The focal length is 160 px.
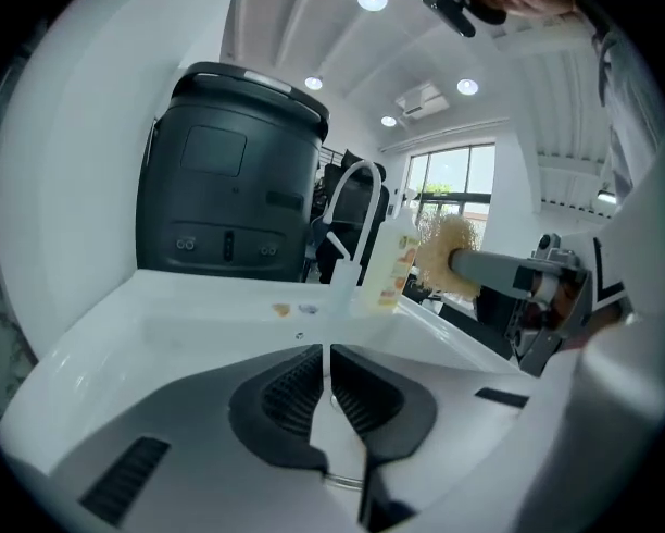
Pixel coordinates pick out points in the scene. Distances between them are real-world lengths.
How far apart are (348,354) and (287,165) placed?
0.512 m

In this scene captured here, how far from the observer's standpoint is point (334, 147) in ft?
16.658

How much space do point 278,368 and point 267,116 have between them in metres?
0.572

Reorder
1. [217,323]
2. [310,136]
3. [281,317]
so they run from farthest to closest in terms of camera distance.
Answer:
1. [310,136]
2. [281,317]
3. [217,323]

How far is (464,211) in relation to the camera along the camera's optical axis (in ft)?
13.027

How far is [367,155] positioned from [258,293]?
6888 millimetres

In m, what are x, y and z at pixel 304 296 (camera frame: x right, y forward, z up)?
(-0.063, 0.369, -0.069)

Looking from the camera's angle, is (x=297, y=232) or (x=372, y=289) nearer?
(x=372, y=289)

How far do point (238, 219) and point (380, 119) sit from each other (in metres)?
7.035

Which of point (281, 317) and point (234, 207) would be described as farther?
point (234, 207)

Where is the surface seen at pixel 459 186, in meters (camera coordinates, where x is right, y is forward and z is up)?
(3.890, 4.013, 2.425)

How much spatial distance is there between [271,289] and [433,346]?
395 millimetres

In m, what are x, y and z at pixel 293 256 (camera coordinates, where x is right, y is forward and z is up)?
(-0.131, 0.545, 0.035)

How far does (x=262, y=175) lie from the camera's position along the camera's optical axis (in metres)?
0.401

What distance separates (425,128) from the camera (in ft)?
13.356

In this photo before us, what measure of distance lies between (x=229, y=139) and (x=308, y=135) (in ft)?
0.802

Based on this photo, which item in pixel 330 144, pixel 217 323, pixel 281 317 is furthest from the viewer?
pixel 330 144

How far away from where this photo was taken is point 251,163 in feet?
1.225

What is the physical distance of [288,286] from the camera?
367 millimetres

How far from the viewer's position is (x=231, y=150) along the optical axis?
333mm

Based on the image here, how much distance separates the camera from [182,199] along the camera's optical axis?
0.307m

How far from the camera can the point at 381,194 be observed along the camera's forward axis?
1080 mm

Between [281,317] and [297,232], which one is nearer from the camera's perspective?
[281,317]
